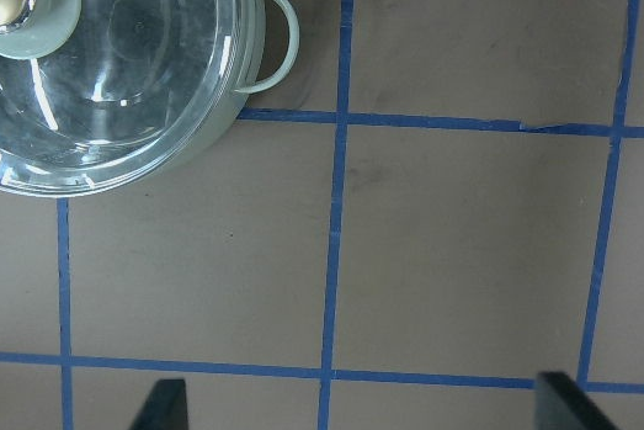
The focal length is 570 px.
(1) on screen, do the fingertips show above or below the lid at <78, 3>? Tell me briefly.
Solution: The fingertips appear below the lid at <78, 3> in the frame.
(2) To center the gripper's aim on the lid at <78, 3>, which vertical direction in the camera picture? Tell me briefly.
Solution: I'd say up.
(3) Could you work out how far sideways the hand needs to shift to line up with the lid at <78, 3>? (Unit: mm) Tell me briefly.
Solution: For the lid at <78, 3>: 145 millimetres left.
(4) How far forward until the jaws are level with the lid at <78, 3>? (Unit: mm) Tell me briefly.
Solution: The lid at <78, 3>: 172 millimetres.
